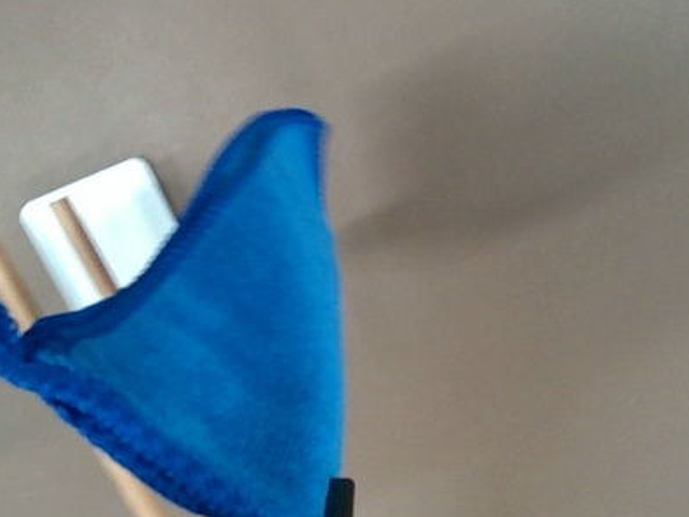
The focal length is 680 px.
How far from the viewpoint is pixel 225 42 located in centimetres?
50.2

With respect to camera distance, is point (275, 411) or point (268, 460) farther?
point (275, 411)

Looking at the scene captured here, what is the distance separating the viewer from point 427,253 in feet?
1.79

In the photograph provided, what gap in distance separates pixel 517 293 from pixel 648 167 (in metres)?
0.14

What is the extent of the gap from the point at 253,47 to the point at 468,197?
0.20m

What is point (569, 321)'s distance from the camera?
56.0cm

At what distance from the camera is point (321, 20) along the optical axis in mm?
498

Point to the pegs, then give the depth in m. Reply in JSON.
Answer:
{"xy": [6, 272], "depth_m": 0.411}

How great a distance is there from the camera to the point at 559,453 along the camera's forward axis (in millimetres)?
595

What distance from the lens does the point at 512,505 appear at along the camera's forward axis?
0.61m

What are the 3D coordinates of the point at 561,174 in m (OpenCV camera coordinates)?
(0.170, -0.065, 0.528)

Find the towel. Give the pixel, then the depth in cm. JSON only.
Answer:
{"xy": [234, 371], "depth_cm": 18.5}

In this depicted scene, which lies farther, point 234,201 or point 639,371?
point 639,371

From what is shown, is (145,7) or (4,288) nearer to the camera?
(4,288)

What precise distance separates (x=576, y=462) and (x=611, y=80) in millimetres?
330

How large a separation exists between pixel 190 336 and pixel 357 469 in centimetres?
44.8

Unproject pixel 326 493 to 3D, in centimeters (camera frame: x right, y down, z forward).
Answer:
(-0.4, 5.4, 15.2)

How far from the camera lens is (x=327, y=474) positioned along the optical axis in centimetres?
17.9

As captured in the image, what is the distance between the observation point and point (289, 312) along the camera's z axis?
0.21 metres
